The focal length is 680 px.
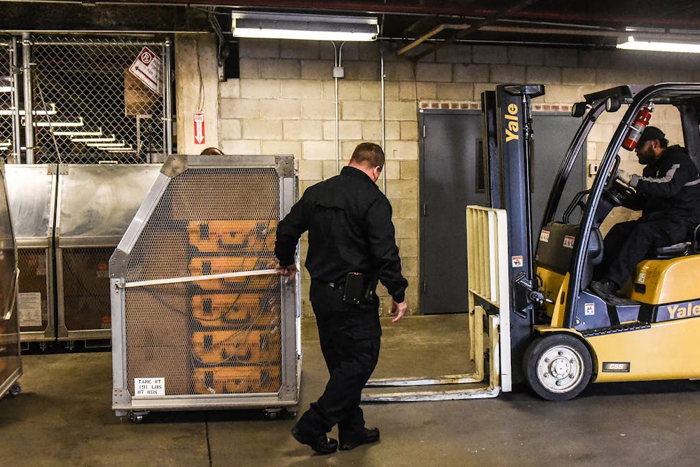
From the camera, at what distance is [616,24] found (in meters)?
7.62

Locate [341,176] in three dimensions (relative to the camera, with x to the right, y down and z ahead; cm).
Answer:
(-5, -36, 422)

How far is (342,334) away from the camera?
410cm

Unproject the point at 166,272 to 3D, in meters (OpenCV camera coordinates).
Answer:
(-1.26, 0.27, 4.63)

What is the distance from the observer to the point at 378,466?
4027mm

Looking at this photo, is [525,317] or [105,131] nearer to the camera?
[525,317]

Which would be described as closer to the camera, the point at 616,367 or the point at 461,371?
the point at 616,367

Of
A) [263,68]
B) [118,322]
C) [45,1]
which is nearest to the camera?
[118,322]

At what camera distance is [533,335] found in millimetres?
5346

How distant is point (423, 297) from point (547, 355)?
138 inches

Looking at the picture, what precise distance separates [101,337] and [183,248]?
2943 millimetres

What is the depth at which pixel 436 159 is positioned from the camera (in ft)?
28.2

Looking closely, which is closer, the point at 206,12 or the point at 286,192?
the point at 286,192

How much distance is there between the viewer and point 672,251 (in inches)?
210

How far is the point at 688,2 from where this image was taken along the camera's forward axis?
8.25 m

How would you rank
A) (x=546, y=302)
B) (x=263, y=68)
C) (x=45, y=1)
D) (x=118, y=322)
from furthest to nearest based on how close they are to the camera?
1. (x=263, y=68)
2. (x=45, y=1)
3. (x=546, y=302)
4. (x=118, y=322)

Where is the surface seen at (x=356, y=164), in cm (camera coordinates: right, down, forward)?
(4, -44, 430)

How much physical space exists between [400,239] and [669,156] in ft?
12.5

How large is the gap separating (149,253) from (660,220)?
3878 mm

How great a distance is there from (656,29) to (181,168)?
5.66m

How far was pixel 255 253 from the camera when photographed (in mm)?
4668

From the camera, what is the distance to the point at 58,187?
7177mm

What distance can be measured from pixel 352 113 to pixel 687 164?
4128 mm
